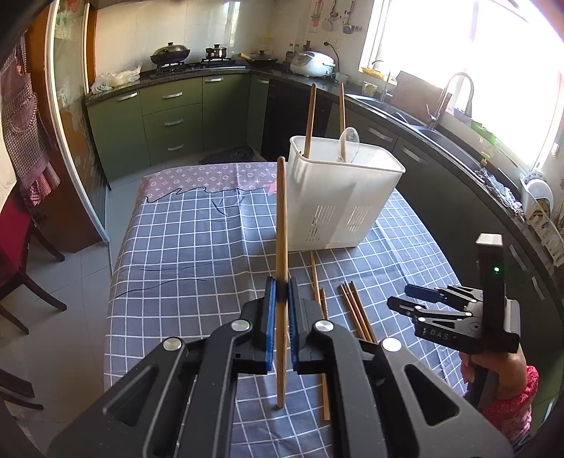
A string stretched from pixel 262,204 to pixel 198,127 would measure 1.490 metres.
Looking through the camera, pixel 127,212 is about 1.247 metres away.
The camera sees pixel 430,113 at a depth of 0.856 metres.
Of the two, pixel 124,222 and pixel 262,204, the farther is pixel 124,222.
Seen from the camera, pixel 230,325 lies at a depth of 0.079 metres.
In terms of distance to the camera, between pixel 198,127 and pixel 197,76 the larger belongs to pixel 198,127.
